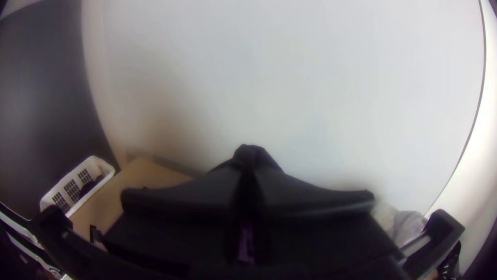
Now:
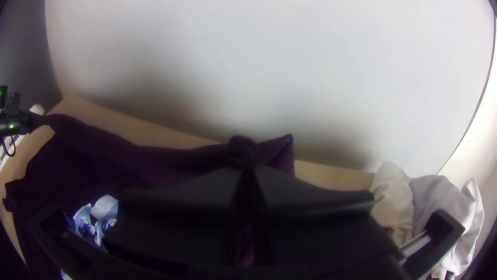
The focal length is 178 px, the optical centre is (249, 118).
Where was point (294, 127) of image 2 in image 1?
[329, 186]
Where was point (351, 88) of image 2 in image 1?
[363, 162]
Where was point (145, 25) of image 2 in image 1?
[225, 122]
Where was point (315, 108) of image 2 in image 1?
[341, 175]
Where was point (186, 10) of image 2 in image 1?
[260, 120]
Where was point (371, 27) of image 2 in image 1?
[376, 127]
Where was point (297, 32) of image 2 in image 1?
[332, 136]
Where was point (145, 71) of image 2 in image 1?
[223, 152]
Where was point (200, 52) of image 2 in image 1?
[270, 146]
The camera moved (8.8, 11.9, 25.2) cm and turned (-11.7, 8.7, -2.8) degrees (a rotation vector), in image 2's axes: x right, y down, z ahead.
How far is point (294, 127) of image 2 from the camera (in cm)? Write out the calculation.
Same point in image 1: (329, 186)
Lens distortion: too large to triangulate
Depth: about 42.2 cm
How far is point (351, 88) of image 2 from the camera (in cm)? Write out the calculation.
Same point in image 1: (363, 162)
Lens distortion: too large to triangulate
Depth: about 32.6 cm
